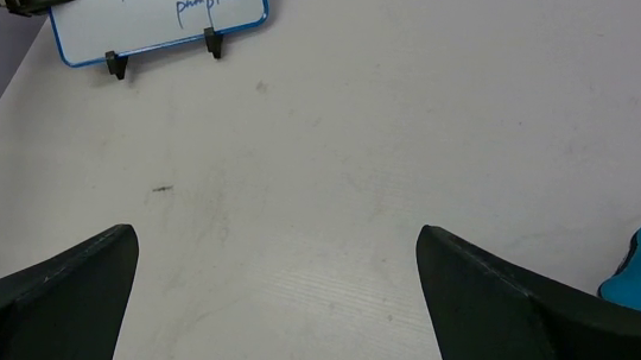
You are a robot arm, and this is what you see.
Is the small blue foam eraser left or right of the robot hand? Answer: right
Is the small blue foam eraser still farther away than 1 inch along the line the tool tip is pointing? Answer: yes
